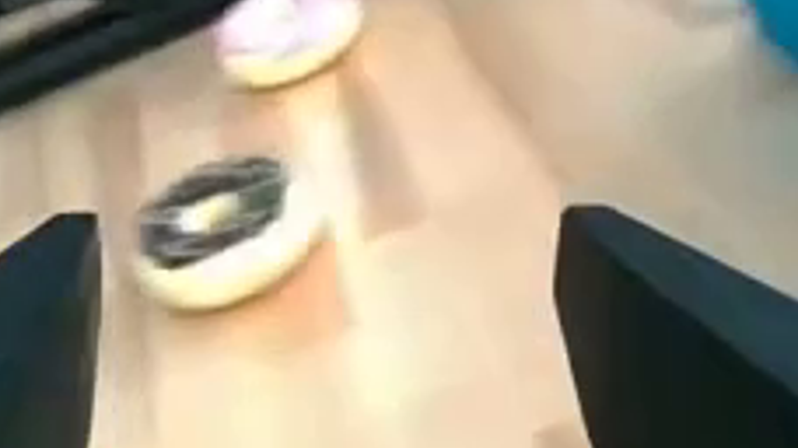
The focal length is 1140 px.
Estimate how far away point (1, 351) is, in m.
0.075
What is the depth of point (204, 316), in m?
0.484
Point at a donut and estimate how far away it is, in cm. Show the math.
Location: (232, 222)
Endpoints: (143, 288), (295, 187)
Size in the image = √((295 - 143)² + (288 - 187)²) = 182 px
Real size ≈ 7.7 cm
Distance from the camera = focal length · real size / size in the image = 1140 · 7.7 / 182 = 48.2 cm
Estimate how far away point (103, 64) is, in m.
0.745
